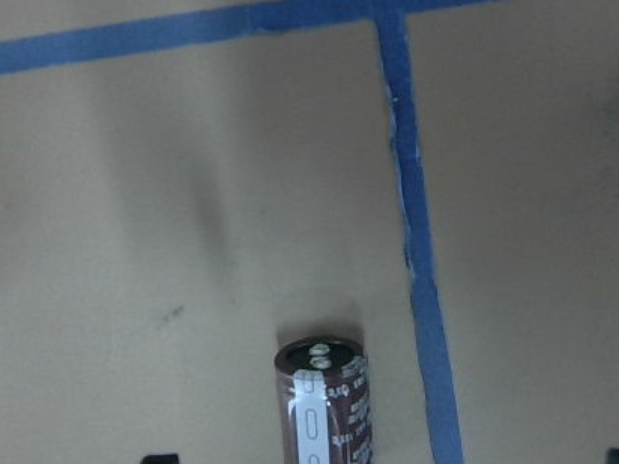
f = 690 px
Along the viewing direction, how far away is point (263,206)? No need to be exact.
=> 23 centimetres.
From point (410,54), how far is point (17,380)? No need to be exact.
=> 17 centimetres.
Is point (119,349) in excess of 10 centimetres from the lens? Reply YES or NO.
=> YES.
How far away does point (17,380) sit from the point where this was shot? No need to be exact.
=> 24 centimetres.
